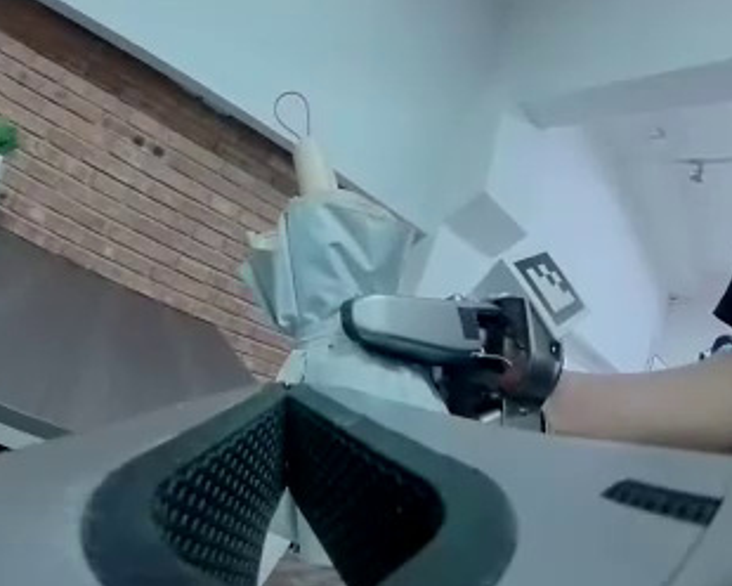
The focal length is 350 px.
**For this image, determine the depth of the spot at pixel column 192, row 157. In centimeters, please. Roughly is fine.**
103 cm

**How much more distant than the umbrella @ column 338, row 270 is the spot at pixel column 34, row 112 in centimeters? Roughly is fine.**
49 cm

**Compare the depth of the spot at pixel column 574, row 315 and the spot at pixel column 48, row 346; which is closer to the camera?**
the spot at pixel column 574, row 315

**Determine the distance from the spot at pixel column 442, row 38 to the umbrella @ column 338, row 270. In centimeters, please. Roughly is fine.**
174 cm

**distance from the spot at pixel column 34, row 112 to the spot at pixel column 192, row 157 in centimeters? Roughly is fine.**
54 cm

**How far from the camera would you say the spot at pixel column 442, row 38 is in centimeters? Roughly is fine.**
144 cm

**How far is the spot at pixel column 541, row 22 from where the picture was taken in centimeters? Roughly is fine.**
150 cm

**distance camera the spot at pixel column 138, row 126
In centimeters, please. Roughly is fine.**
90 cm

